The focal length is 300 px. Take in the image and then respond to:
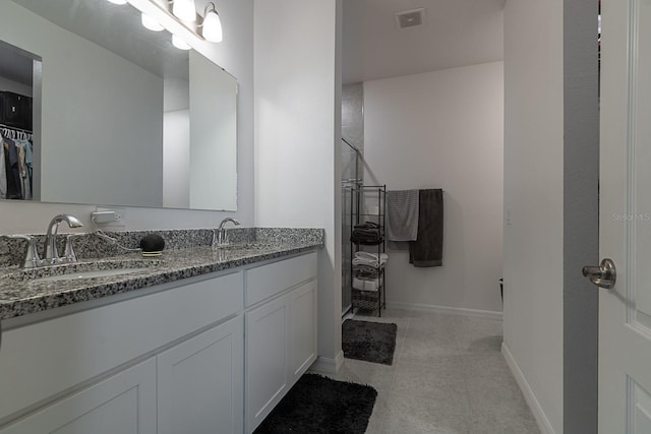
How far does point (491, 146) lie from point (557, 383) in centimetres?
240

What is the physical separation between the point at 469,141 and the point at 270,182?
221 centimetres

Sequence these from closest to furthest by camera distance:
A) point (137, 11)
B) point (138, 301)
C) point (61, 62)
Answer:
point (138, 301) < point (61, 62) < point (137, 11)

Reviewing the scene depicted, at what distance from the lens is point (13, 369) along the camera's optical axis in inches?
21.2

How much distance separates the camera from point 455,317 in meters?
3.10

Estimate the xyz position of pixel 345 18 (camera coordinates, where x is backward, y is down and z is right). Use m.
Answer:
(-2.46, -1.62, 0.16)

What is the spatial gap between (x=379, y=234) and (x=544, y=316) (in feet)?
5.55

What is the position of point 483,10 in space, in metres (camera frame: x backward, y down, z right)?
(-2.32, -1.59, 1.22)

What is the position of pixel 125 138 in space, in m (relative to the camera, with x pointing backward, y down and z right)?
(-1.34, -0.35, -0.89)

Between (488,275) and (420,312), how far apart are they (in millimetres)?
792

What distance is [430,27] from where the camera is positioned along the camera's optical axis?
2.54 metres

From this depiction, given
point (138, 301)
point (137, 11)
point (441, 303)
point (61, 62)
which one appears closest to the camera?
point (138, 301)

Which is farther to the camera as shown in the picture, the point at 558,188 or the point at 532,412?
the point at 532,412

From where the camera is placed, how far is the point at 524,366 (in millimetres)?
1741

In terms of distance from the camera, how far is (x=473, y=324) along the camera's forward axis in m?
2.89

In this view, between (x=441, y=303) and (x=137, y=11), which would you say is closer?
(x=137, y=11)

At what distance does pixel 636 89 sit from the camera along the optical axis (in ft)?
2.06

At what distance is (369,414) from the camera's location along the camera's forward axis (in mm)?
1535

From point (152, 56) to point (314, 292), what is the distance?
154 cm

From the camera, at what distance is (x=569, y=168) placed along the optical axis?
3.98 ft

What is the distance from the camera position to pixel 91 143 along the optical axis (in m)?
1.21

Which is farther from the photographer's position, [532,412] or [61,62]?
[532,412]

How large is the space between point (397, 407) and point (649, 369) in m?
1.28
